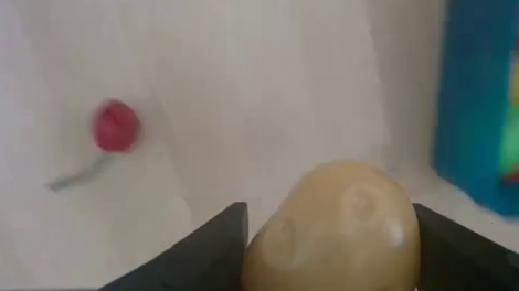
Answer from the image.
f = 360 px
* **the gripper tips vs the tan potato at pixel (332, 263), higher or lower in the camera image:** higher
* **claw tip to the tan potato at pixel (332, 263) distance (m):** 0.027
